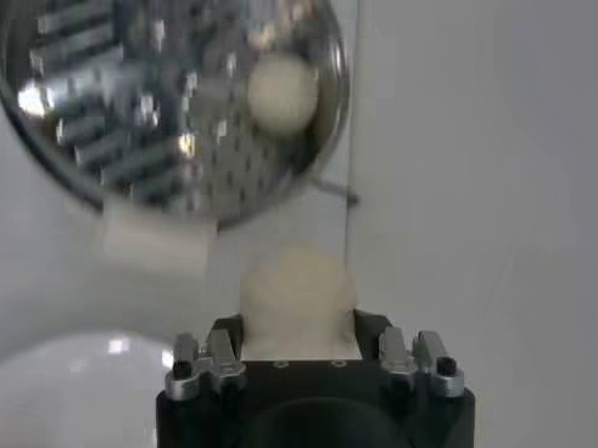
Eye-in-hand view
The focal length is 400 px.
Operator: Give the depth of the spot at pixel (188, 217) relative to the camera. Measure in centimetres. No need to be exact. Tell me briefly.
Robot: 31 cm from the camera.
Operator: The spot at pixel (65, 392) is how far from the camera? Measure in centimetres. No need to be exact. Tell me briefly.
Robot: It's 41 cm away.
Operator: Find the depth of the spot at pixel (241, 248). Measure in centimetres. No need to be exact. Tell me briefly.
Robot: 54 cm or so.
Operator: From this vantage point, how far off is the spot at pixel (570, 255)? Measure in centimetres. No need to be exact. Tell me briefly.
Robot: It's roughly 36 cm from the lens.
